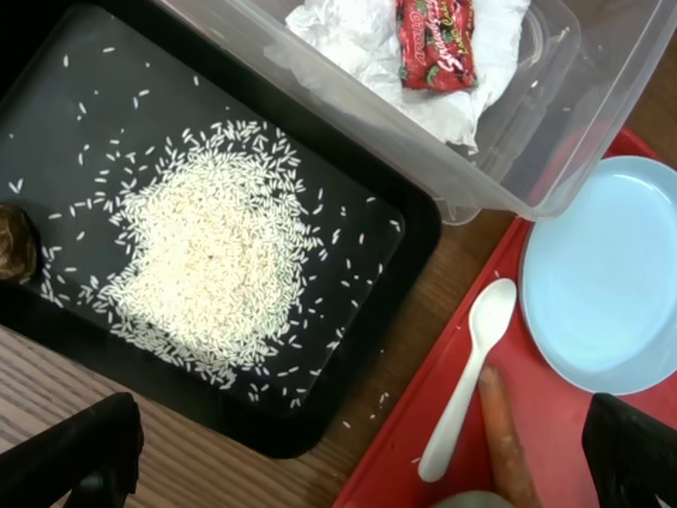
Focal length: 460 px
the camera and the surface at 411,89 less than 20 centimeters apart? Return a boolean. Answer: false
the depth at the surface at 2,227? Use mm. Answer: 254 millimeters
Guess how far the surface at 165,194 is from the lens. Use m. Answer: 0.290 meters
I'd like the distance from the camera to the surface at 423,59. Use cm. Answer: 29.6 centimeters
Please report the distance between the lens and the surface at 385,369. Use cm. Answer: 32.9 centimeters
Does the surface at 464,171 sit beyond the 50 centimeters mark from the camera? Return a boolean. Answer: false
